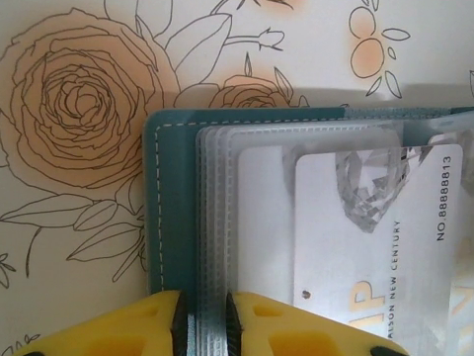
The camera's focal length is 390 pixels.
Query: To slide the pale VIP credit card @ [373, 235] to the horizontal centre of the photo, which way should it move, right or left?
Result: left
Query: Suppose the photo fades out column by column, beginning on the left. Is the pale VIP credit card @ [373, 235] gone before the middle of the picture?
Result: no
